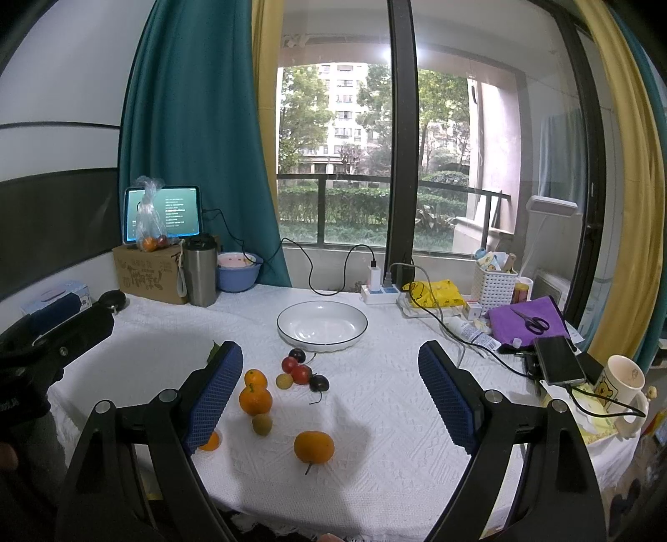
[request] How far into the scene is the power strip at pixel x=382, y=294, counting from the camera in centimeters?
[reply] Roughly 63.6 cm from the viewpoint.
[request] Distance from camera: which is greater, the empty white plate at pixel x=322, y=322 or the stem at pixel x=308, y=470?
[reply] The empty white plate is the farther one.
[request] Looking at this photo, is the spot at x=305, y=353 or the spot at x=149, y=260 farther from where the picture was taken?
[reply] I'd go with the spot at x=149, y=260.
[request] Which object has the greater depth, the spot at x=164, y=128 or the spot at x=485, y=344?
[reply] The spot at x=164, y=128 is further away.
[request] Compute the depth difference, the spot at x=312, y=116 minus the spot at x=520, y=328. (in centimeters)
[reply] By about 27.1 cm.
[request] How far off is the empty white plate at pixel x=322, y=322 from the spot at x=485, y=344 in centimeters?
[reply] Looks like 33.5 cm.
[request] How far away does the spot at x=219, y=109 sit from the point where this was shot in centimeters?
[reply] That's 59.4 cm.
